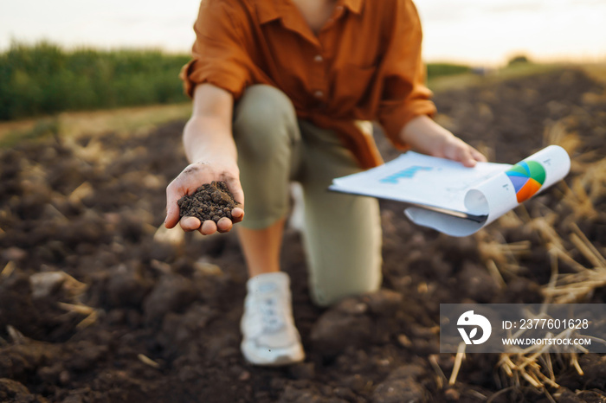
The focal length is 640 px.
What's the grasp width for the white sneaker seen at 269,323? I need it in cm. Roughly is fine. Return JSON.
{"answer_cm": 9}
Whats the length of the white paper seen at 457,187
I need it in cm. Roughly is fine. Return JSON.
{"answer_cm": 32}
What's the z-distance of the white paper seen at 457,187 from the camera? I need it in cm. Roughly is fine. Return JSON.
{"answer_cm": 85}
